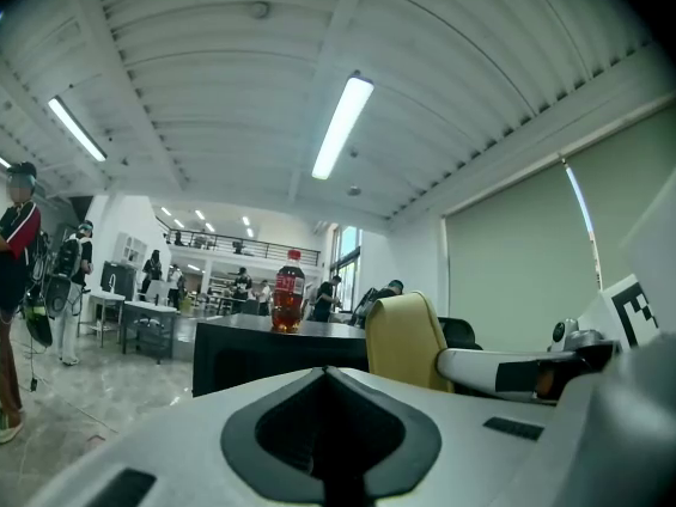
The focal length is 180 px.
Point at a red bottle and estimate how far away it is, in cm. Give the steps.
Position in the image: (286, 299)
Opposite edges: (273, 291), (304, 291)
Span in the image = 304 − 273 = 31 px
Real span ≈ 6.0 cm
Distance from the camera = focal length × real span / span in the image = 180 × 6.0 / 31 = 34.8 cm
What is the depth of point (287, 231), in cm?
461.3
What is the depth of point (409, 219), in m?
2.590
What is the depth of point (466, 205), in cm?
184.0
